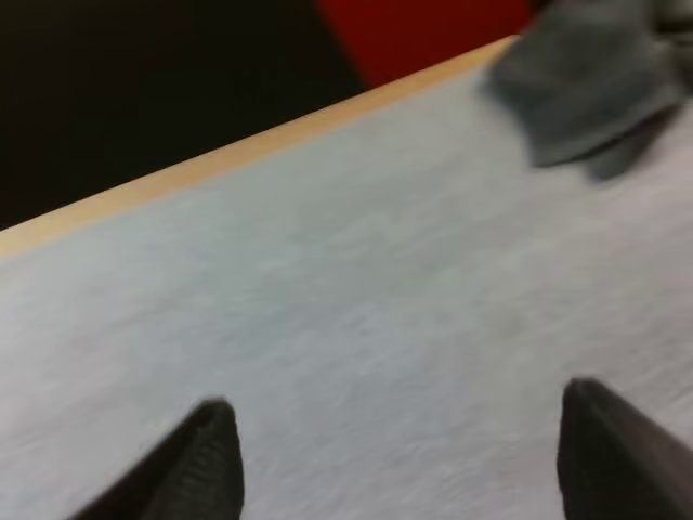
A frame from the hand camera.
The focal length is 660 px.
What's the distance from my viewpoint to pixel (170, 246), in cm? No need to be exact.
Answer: 55 centimetres
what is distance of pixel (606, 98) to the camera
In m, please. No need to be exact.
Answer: 0.56 metres
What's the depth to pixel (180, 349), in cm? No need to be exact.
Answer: 48 centimetres
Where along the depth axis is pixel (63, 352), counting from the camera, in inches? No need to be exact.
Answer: 19 inches
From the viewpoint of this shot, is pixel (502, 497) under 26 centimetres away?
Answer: no
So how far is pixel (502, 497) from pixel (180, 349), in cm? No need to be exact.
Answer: 24 centimetres
